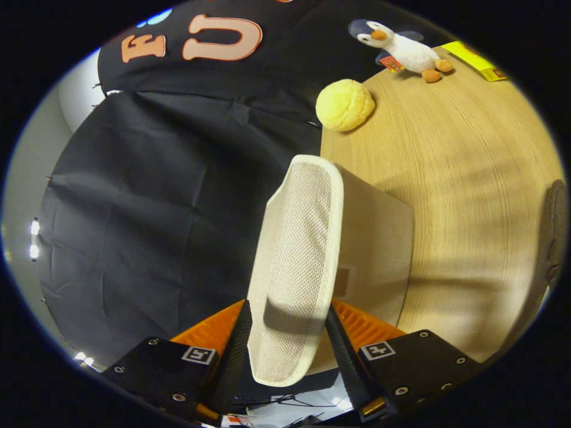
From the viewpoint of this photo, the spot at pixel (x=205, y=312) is 664 mm away.
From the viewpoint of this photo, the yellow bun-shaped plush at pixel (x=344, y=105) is 385 mm away.
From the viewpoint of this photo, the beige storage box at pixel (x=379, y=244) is 202 mm away.
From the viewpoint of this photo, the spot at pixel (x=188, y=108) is 749 mm away.
